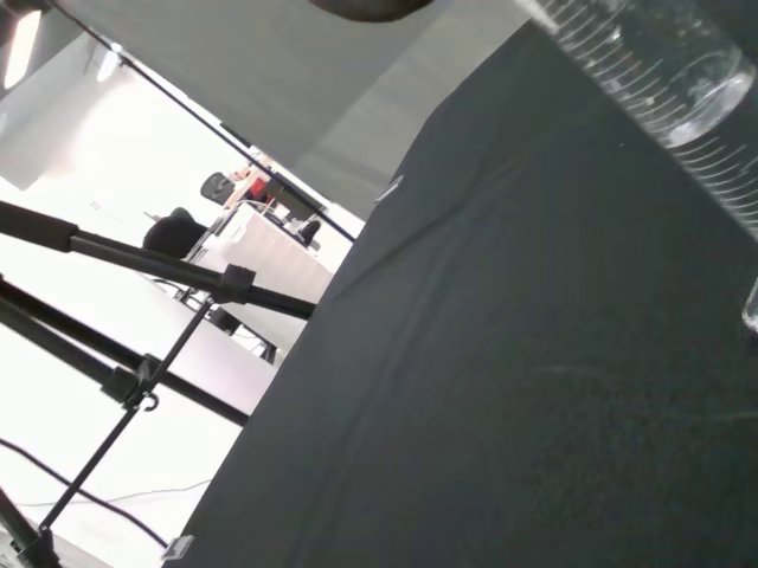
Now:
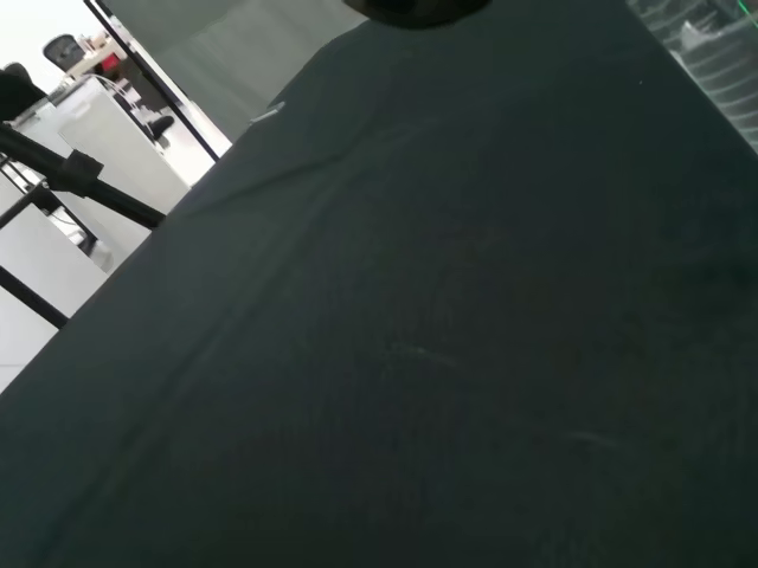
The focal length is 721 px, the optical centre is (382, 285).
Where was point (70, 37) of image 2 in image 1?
[220, 174]
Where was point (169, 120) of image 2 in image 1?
[316, 224]
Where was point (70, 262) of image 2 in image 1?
[253, 370]
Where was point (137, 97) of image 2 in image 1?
[286, 212]
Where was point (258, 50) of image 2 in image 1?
[380, 138]
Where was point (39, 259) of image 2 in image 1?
[228, 375]
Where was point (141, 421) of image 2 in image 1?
[322, 491]
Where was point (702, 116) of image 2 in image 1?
out of view
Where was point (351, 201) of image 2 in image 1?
[476, 243]
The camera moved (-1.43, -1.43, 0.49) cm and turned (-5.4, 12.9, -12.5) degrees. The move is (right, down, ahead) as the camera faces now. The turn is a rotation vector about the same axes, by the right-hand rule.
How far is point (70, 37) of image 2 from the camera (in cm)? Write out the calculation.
Match in image 1: (220, 174)
Lens distortion: small
Corrected for the turn = (220, 174) rotated by (5.4, -12.9, 12.5) degrees = (72, 37)
Parallax in x = 72 - 70 = 2 px, too small to triangulate
Depth ≈ 530.0 cm
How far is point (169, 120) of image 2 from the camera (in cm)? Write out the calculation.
Match in image 1: (316, 224)
Lens distortion: small
Corrected for the turn = (316, 224) rotated by (5.4, -12.9, 12.5) degrees = (169, 119)
Parallax in y = 119 - 120 = -1 px, too small to triangulate
Depth ≈ 316.2 cm
